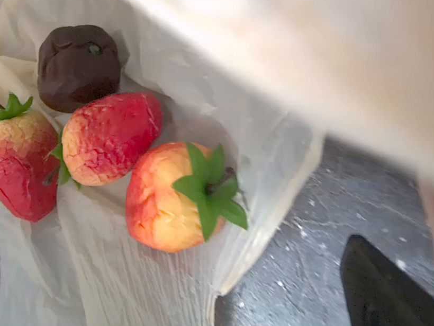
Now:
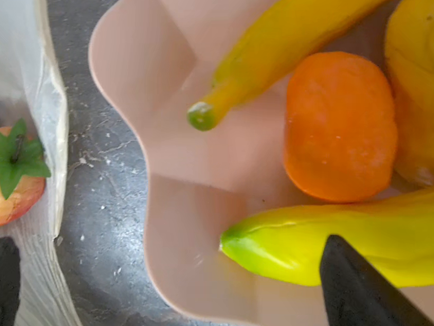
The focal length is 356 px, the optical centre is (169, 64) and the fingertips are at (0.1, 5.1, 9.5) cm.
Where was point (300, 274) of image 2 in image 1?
out of view
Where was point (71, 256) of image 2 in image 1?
[222, 320]
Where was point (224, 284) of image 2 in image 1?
out of view
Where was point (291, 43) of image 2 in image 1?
out of view
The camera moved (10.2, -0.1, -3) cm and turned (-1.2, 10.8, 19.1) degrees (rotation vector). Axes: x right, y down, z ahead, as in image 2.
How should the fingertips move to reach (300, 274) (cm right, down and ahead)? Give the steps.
Match in image 1: out of view, so can't triangulate
Depth ≈ 13.7 cm
Right of the camera ≈ 5.1 cm
Down from the camera ≈ 7.5 cm
From the fingertips = (right, down, depth) − fingertips = (5.1, 7.5, 13.7) − (0.1, 5.1, 9.5) = (5.0, 2.4, 4.2) cm
Would the fingertips close on that exact spot? no
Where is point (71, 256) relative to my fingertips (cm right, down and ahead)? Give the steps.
Match in image 1: (222, 320)
Lens distortion: small
With the camera's turn undone = (222, 320) rotated by (1.2, -10.8, -19.1) degrees = (231, 282)
Shift in x = 231 − 71 = 160 px
Pixels from centre = 231 − 169 = 62 px
Depth = (focal length × move right − pixels from centre × move ahead) / shift = (356 × 10.2 − 62 × (-3)) / 160 = (3631.2 − (-186)) / 160 = 3817.2 / 160 = 23.9 cm
Right of the camera ≈ -6.6 cm
Down from the camera ≈ 12.1 cm
From the fingertips = (right, down, depth) − fingertips = (-6.6, 12.1, 23.9) − (0.1, 5.1, 9.5) = (-6.7, 7.0, 14.4) cm
Would the fingertips close on that exact spot? no
